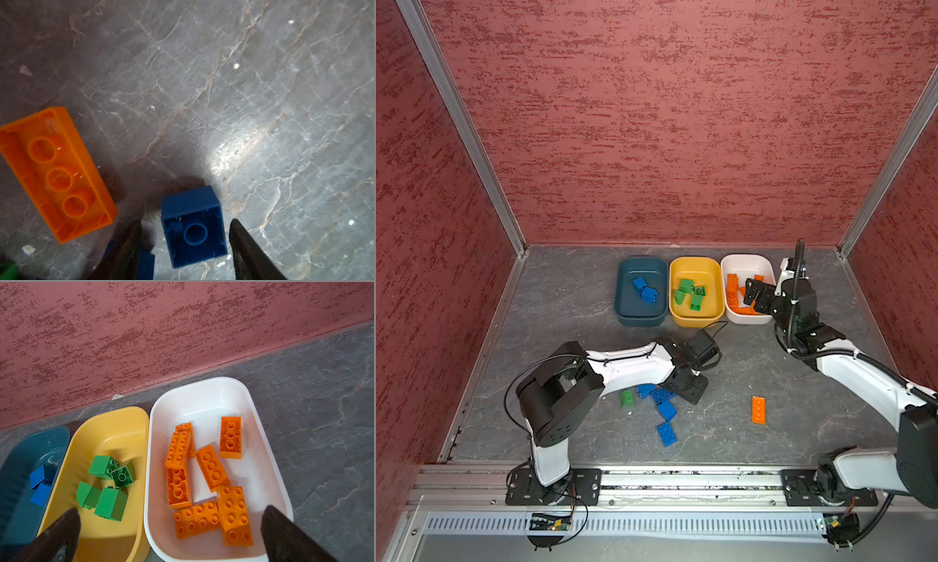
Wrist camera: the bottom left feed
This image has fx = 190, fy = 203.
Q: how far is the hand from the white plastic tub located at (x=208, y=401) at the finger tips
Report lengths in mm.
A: About 277 mm.
